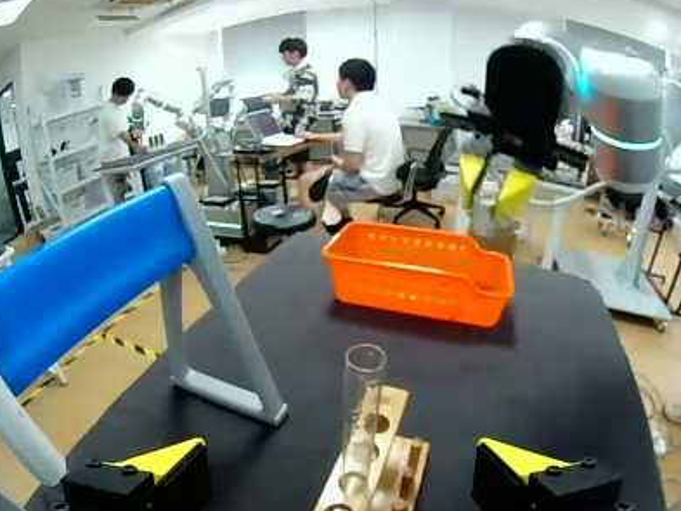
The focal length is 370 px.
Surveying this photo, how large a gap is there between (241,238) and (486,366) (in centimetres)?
237.0

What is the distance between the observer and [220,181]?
281.0 centimetres

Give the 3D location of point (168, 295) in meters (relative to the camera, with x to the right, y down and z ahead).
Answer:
(-0.181, 0.038, 0.358)

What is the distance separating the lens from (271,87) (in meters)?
5.533

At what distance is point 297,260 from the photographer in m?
0.738

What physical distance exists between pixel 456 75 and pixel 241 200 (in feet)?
11.923

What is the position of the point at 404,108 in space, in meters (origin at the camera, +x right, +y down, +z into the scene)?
(0.887, -2.093, 4.842)

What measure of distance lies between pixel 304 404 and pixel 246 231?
2266mm

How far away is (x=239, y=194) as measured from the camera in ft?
8.421

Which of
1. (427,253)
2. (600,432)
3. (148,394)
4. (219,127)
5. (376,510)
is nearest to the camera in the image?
(376,510)

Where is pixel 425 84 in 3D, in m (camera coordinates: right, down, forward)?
(1.159, -2.420, 4.643)

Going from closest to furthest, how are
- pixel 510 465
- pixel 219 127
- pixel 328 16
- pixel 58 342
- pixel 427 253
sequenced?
1. pixel 510 465
2. pixel 58 342
3. pixel 427 253
4. pixel 219 127
5. pixel 328 16

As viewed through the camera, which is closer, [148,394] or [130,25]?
[148,394]

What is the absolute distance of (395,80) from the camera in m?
4.768

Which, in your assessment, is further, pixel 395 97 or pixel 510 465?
pixel 395 97

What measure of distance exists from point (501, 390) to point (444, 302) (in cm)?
16.2

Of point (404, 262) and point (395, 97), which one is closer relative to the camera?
point (404, 262)

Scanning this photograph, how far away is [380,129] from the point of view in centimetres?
199.1

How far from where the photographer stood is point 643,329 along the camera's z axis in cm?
164.4

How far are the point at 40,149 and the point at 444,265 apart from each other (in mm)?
4694

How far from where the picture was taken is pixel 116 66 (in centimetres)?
391.6

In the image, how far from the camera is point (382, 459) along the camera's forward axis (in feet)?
0.802

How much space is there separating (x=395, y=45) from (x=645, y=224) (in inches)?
159.45
